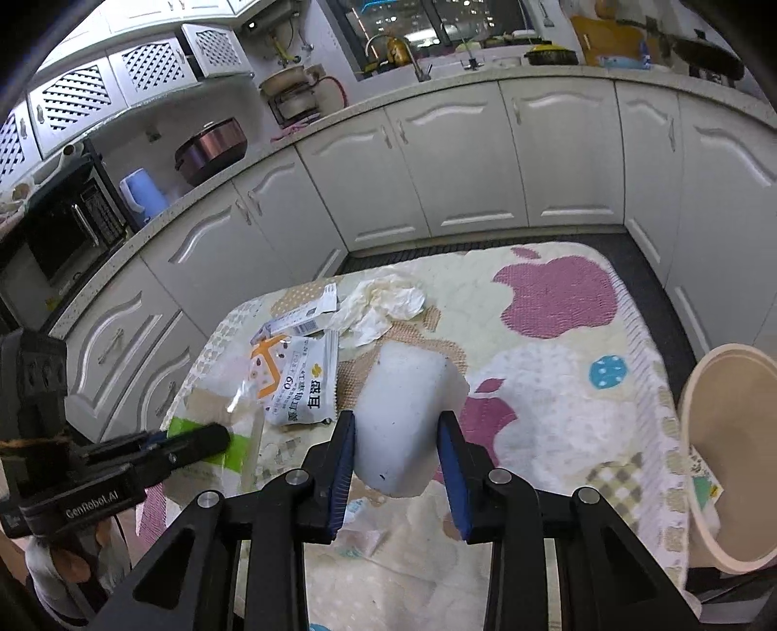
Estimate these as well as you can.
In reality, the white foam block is three centimetres wide.
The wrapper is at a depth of sixteen centimetres.
